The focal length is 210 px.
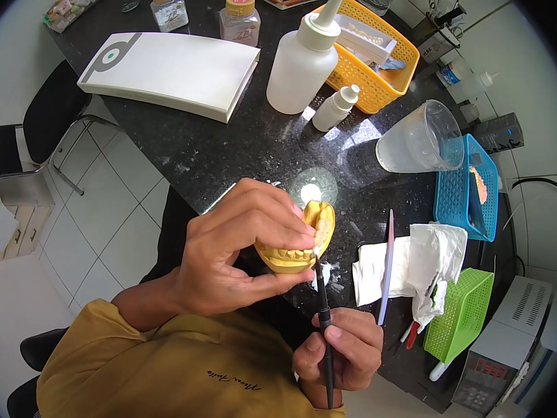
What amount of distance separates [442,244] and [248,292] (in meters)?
0.213

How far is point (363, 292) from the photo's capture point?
8.45 inches

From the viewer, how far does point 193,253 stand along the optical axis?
12.5 cm

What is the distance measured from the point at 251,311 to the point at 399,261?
0.297 meters

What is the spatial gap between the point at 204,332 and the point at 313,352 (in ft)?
0.859

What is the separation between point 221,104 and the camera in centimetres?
17.4

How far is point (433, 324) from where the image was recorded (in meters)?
0.237

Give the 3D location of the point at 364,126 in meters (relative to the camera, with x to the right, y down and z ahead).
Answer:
(0.104, -0.099, 0.230)

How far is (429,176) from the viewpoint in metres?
0.248

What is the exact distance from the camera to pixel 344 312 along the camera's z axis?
0.157 metres

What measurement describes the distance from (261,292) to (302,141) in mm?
151

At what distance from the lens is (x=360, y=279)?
0.216 metres

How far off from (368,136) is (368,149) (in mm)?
16

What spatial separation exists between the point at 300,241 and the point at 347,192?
0.113 metres

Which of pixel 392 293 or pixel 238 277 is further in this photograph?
pixel 392 293

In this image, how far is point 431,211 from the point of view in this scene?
9.78 inches

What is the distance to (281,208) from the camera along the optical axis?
14.2 centimetres

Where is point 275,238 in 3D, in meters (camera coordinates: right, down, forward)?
(-0.002, 0.018, 0.127)

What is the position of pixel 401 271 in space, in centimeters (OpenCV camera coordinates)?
(15.8, 7.8, 23.2)

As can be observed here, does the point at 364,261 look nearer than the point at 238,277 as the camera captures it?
No
